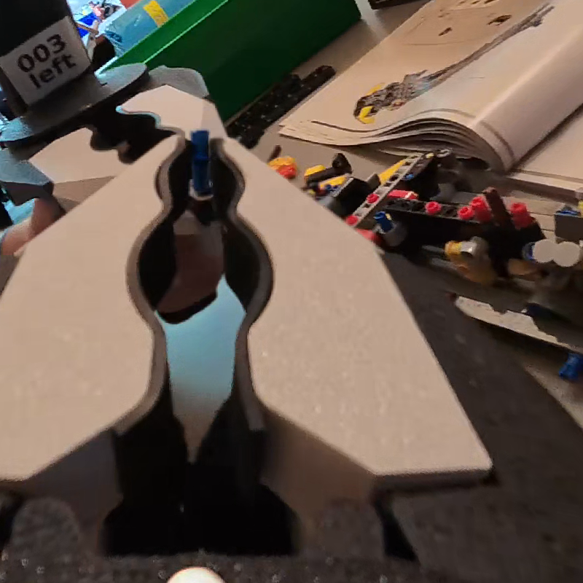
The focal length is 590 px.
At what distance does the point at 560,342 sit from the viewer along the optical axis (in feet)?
0.681

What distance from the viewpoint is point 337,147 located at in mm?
416

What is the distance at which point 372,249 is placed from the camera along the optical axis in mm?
100

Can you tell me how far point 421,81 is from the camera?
41.0 cm

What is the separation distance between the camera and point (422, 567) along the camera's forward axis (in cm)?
6.3

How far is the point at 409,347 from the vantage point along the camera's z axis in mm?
84
